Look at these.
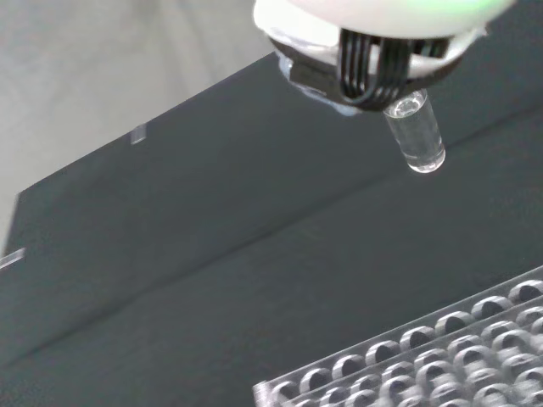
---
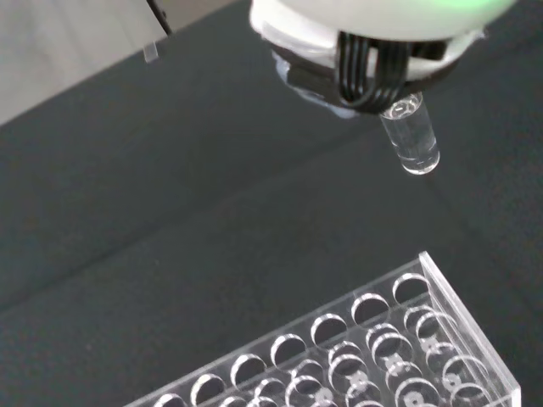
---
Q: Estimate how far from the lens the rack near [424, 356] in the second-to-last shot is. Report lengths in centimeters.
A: 35.1 centimetres.
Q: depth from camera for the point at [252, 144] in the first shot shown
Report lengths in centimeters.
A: 64.5 centimetres.
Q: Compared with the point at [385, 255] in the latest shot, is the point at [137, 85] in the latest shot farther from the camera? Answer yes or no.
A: Yes.
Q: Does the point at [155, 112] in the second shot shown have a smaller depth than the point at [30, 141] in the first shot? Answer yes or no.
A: Yes.
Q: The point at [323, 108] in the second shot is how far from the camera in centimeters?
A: 49.6 centimetres.
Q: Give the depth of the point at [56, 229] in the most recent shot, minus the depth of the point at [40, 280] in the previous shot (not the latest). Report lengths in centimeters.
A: -14.5 centimetres.
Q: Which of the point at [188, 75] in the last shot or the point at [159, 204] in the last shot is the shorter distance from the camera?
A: The point at [159, 204] in the last shot.
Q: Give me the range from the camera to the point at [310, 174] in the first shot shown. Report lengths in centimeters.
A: 56.6 centimetres.
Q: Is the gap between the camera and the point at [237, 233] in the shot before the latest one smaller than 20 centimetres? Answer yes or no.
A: No.
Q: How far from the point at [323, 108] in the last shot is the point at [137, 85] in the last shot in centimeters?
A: 26.9 centimetres.
